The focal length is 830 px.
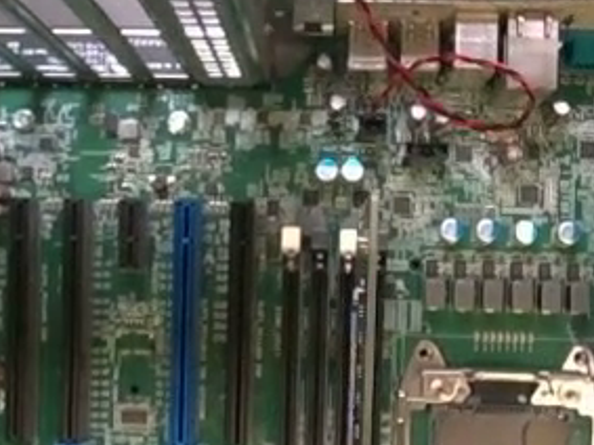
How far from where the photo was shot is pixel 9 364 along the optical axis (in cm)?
29.9

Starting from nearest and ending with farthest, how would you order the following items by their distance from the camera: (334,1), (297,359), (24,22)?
(24,22)
(334,1)
(297,359)

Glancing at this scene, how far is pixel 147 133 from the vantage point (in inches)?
12.38

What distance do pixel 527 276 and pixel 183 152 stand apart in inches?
5.33

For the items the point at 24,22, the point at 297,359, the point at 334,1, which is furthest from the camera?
the point at 297,359

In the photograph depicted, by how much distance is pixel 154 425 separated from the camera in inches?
11.96

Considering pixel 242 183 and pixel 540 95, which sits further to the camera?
pixel 242 183

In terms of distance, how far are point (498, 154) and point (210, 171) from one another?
0.11 m

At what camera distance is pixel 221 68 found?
0.29m

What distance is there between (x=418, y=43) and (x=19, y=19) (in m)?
0.13

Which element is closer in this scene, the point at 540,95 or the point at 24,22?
the point at 24,22

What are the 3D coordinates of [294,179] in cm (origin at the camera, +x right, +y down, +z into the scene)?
(-0.1, -1.5, 31.1)

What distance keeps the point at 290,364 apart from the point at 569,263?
10.9cm

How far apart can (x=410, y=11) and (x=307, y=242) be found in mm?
87

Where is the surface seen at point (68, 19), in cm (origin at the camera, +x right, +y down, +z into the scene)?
(-6.7, -5.9, 24.8)

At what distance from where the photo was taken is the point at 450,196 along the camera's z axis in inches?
12.12

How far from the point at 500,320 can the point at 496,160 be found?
0.192ft

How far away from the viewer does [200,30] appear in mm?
249

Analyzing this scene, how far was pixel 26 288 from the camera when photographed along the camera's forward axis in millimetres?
302

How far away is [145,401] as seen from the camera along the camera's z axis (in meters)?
0.30

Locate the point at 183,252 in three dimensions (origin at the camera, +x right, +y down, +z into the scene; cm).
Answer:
(-4.1, 1.1, 30.0)

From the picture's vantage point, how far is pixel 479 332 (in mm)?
302
